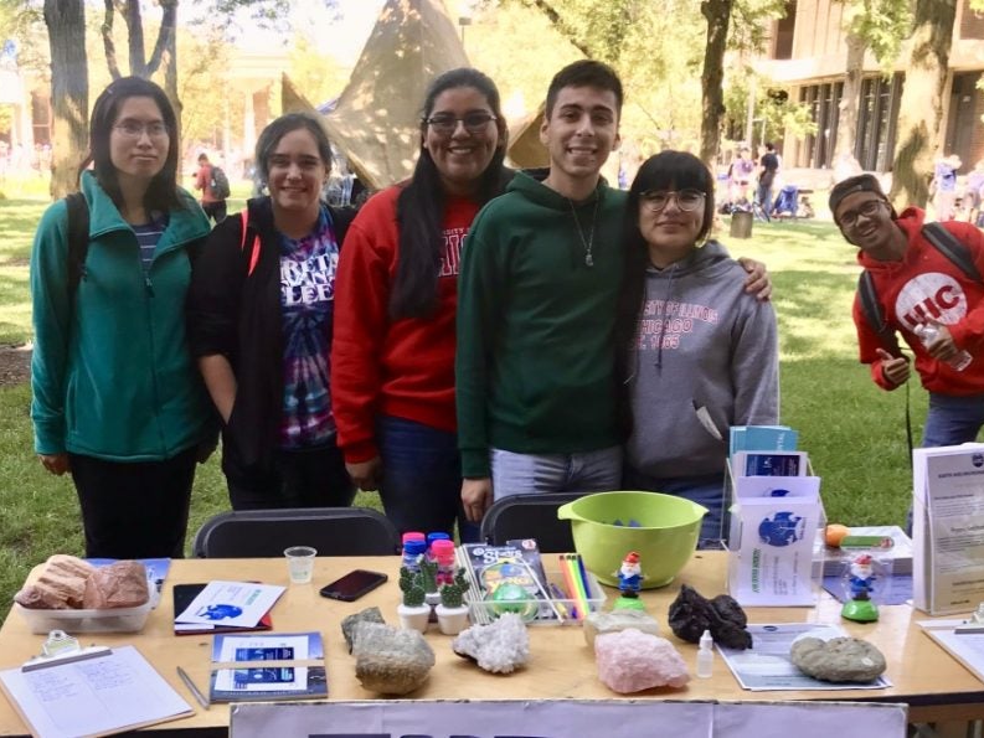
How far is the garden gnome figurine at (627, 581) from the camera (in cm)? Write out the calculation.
Edge pixels: (631, 551), (629, 610)
Real size ≈ 11.7 cm
Size in the image = sqrt((631 - 629)^2 + (610 - 551)^2) = 59 px
Focal length ≈ 960 px
Depth = focal length * real size / size in the image = 960 * 11.7 / 59 = 190.4 cm
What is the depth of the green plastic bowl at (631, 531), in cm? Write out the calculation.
Edge pixels: (557, 514), (702, 525)
Real size ≈ 30.6 cm
Size in the image = sqrt((702 - 557)^2 + (525 - 514)^2) = 145 px
Depth = focal length * real size / size in the image = 960 * 30.6 / 145 = 202.6 cm
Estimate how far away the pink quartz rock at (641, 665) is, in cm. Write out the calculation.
Edge pixels: (594, 662), (686, 662)
Real size ≈ 15.3 cm
Size in the image = 686 - 594 = 92 px
Depth = focal length * real size / size in the image = 960 * 15.3 / 92 = 159.7 cm
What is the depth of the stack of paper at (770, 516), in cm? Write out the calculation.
Edge pixels: (777, 425), (775, 607)
Real size ≈ 37.0 cm
Size in the image = sqrt((777 - 775)^2 + (607 - 425)^2) = 182 px
Depth = focal length * real size / size in the image = 960 * 37.0 / 182 = 195.2 cm
